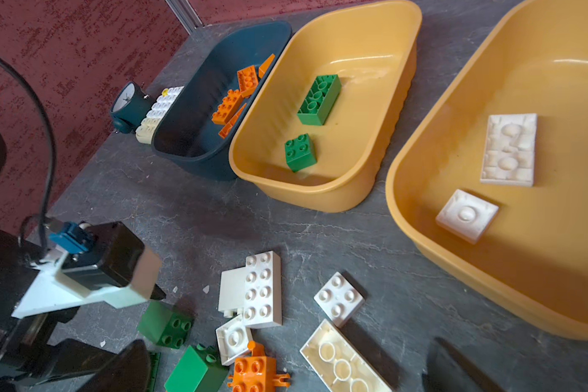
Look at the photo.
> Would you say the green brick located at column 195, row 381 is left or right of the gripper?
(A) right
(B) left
B
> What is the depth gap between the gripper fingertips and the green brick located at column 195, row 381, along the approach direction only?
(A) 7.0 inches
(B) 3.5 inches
B
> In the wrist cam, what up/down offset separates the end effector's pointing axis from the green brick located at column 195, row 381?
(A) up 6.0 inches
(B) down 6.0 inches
B
